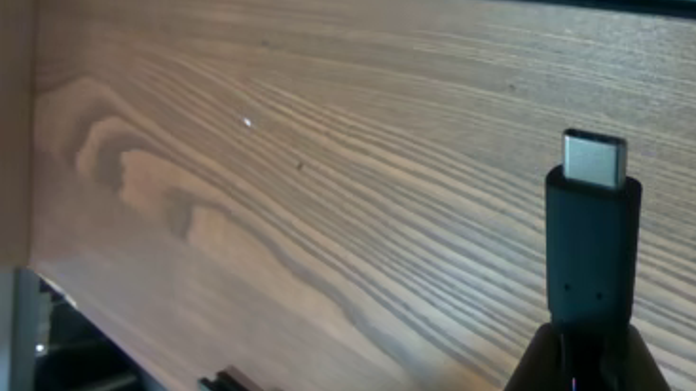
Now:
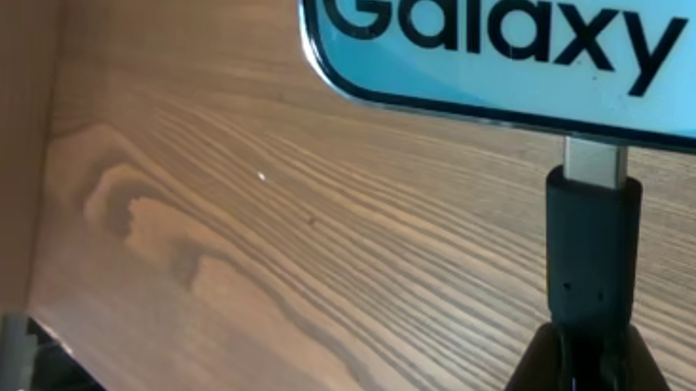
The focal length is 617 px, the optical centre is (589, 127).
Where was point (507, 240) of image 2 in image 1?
[500, 179]
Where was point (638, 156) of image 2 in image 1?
[629, 87]
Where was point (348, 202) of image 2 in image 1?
[336, 145]
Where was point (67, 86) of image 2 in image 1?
[49, 38]
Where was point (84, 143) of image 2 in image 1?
[70, 96]
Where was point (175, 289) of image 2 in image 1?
[170, 239]
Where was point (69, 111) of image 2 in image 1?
[53, 64]
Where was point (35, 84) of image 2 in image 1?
[15, 37]
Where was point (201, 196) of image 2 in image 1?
[190, 145]
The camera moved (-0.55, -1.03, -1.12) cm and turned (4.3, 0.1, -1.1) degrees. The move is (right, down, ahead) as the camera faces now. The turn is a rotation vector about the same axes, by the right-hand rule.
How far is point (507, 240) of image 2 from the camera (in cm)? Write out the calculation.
In image 1: (500, 179)
Lens distortion: small
Without the rotation = (500, 179) rotated by (-4.3, -0.1, 1.1) degrees = (497, 224)
Parallax in y = 224 − 240 = -16 px
Pixels from centre = 224 − 127 = 97 px
Depth = (focal length × move down − pixels from centre × move ahead) ÷ parallax = (617 × (-1.03) − 97 × (-1.12)) ÷ (-16) = (-635.51 − (-108.64)) ÷ (-16) = -526.87 ÷ (-16) = 32.9 cm
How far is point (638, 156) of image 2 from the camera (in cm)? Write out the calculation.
In image 1: (629, 87)
Lens distortion: small
Without the rotation = (629, 87) rotated by (-4.3, -0.1, 1.1) degrees = (628, 134)
Parallax in y = 134 − 156 = -22 px
Pixels from centre = 134 − 127 = 7 px
Depth = (focal length × move down − pixels from centre × move ahead) ÷ parallax = (617 × (-1.03) − 7 × (-1.12)) ÷ (-22) = (-635.51 − (-7.84)) ÷ (-22) = -627.67 ÷ (-22) = 28.5 cm
